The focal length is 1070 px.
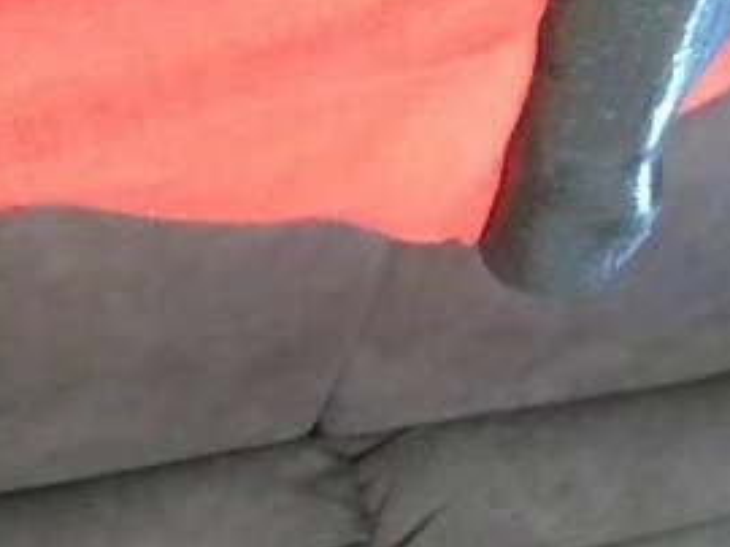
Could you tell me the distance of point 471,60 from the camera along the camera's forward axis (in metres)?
0.07

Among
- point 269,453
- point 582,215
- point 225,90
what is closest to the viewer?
point 225,90

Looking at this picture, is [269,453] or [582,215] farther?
[269,453]

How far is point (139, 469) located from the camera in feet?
2.65

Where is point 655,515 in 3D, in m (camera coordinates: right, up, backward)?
(0.246, -0.205, -0.905)

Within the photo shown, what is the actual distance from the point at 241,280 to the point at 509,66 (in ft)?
1.90

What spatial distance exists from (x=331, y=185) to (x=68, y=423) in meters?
0.68

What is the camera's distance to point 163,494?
31.83 inches

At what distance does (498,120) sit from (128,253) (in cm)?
52.9

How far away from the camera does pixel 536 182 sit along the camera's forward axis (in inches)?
3.08

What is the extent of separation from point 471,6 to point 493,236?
2.9 centimetres

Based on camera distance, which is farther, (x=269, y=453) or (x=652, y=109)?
(x=269, y=453)

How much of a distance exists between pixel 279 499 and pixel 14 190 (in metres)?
0.81

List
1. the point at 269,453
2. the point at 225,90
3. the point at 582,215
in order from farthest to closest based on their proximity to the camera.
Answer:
the point at 269,453 > the point at 582,215 > the point at 225,90

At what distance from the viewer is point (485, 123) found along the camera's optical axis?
0.233 feet

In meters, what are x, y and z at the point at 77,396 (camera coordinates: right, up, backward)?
(-0.185, -0.079, -0.687)

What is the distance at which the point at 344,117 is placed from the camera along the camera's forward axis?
0.07m

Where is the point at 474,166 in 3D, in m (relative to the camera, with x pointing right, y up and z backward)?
(0.008, 0.007, -0.075)

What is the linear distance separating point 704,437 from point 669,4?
92.9cm

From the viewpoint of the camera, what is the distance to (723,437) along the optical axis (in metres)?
0.94

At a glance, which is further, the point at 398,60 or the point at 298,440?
the point at 298,440

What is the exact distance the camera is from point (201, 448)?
811mm

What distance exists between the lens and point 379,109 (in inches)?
2.60
